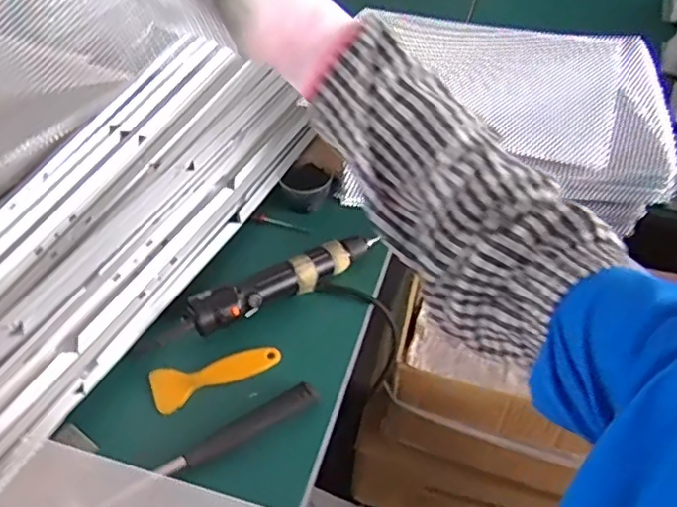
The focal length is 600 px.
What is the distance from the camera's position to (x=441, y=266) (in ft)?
1.415

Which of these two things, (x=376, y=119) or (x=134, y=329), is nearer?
(x=376, y=119)

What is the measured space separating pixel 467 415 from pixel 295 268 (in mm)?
280

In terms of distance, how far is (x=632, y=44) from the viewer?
749mm

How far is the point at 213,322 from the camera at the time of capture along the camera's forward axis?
1.940ft

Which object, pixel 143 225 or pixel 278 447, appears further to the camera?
pixel 143 225

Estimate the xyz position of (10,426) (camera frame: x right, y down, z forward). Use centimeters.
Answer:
(-28.5, 15.1, 49.3)

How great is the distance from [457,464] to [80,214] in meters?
0.551

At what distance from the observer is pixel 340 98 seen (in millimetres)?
421

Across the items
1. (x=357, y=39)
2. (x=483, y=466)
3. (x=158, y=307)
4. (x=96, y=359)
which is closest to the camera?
(x=357, y=39)

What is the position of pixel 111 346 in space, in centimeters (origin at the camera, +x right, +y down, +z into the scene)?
(-21.4, 8.7, 54.6)

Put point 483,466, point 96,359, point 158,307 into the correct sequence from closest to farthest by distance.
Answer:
point 96,359 < point 158,307 < point 483,466

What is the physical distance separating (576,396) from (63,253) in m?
0.477

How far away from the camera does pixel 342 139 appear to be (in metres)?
0.426

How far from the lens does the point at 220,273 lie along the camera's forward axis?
0.721 m

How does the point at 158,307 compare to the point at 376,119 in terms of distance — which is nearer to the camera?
the point at 376,119

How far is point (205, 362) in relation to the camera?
0.607 metres

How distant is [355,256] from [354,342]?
10.4cm

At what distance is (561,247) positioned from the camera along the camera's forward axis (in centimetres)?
38.0

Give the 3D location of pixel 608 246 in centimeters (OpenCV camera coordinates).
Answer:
(16.0, -0.3, 38.1)

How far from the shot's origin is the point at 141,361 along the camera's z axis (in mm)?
606

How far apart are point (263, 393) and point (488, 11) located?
101.0 centimetres

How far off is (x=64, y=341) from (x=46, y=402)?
5.6cm
